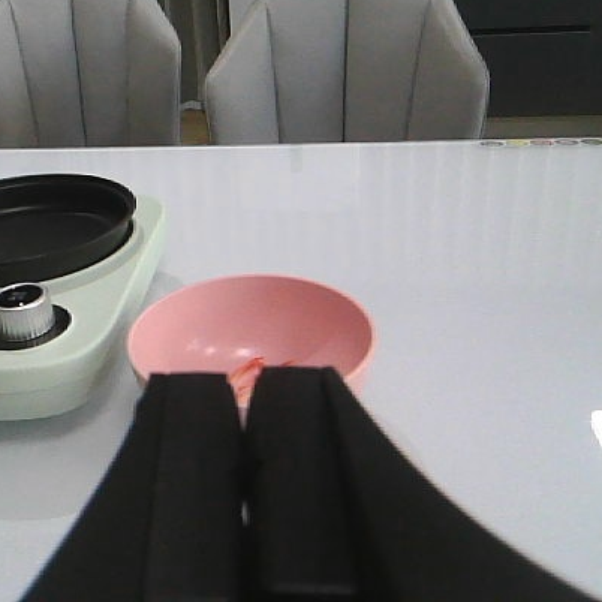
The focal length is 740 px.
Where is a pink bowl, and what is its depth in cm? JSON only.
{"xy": [211, 325], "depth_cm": 44.1}
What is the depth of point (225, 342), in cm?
44.2
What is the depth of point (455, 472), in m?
0.38
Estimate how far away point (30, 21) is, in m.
1.75
